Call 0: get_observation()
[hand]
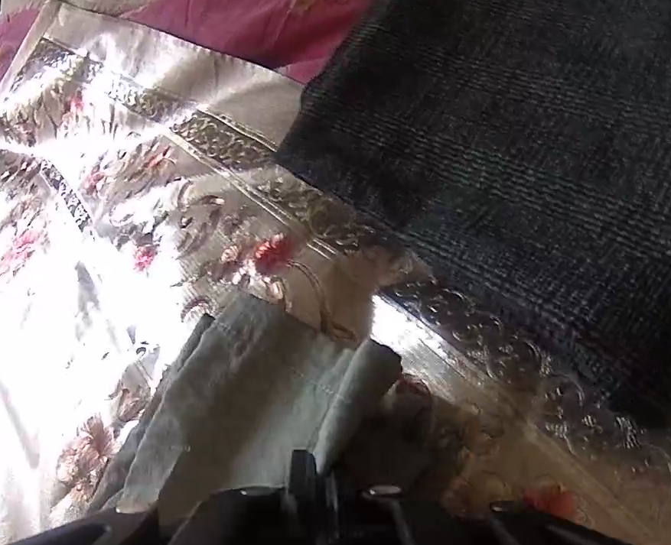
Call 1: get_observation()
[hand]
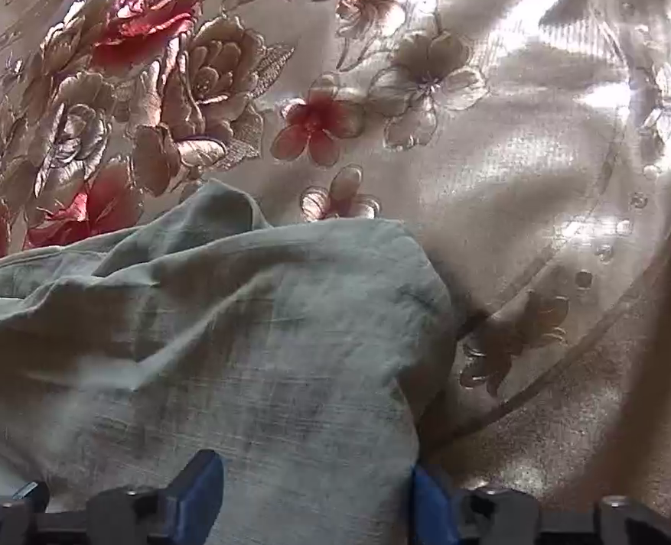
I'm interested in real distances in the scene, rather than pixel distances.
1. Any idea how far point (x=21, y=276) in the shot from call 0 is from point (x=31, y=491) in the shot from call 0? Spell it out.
Two hundred twenty-three millimetres.
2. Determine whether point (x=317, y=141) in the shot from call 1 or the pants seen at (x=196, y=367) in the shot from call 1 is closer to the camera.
The pants seen at (x=196, y=367) in the shot from call 1.
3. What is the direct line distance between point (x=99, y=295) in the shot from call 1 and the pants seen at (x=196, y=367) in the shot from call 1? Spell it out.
Eighty-three millimetres.
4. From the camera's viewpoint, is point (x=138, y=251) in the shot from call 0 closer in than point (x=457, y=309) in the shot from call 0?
No.
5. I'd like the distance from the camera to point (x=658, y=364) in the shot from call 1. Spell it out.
One hundred fifty-one millimetres.
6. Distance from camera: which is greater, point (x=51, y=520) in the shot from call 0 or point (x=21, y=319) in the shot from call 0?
Point (x=21, y=319) in the shot from call 0.
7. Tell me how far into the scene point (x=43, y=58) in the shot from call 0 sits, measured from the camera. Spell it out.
Five hundred thirty-seven millimetres.
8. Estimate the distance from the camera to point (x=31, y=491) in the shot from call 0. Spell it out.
Two hundred ninety millimetres.
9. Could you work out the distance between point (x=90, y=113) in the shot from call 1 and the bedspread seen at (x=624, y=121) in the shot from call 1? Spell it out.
Three hundred ten millimetres.
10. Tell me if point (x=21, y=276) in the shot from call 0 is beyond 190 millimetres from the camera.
Yes.
